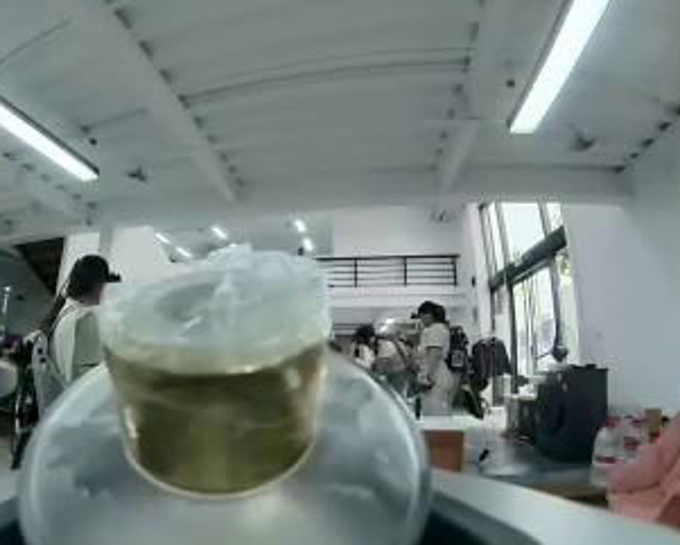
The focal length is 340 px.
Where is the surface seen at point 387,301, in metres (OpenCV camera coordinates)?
(0.771, 0.470, 5.671)

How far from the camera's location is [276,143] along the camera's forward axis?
2724mm

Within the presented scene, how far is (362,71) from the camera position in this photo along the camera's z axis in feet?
6.716

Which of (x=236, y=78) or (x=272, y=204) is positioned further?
(x=272, y=204)

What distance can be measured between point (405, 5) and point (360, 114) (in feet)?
3.009

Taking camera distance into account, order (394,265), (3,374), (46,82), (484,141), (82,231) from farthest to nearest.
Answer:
(394,265) > (82,231) > (484,141) > (46,82) > (3,374)

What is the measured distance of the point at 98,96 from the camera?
181.4 centimetres

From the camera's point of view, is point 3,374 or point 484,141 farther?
point 484,141

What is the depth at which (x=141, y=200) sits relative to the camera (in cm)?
331.8

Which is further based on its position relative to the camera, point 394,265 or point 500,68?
point 394,265

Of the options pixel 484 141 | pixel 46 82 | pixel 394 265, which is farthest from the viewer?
pixel 394 265

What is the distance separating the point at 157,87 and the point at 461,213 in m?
5.152

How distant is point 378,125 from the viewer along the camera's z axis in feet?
8.514

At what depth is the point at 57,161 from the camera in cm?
189.6

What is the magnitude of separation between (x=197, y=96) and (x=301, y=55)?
30.35 inches

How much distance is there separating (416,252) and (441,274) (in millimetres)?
549

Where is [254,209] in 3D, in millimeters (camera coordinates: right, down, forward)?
(-841, -647, 3334)

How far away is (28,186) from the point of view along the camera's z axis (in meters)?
2.429

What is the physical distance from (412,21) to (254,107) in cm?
118.0

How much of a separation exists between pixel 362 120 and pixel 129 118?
1.770m

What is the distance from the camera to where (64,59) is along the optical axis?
144.9 centimetres

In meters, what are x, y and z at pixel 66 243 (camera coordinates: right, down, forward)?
(-3.413, -0.421, 3.389)

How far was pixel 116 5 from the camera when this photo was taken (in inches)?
49.37
